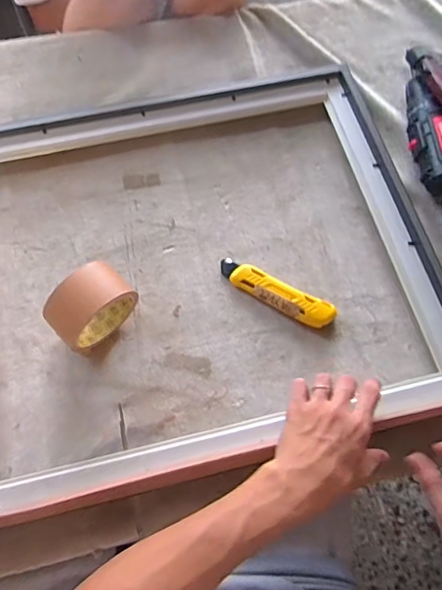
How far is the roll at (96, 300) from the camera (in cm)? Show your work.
Endpoints: (56, 335), (120, 274)
True span ≈ 9.7 cm
Span in pixels = sqrt((120 - 56)^2 + (335 - 274)^2) = 88 px
Focal length ≈ 450 px
Distance = focal length * true span / span in pixels = 450 * 9.7 / 88 = 49.6 cm
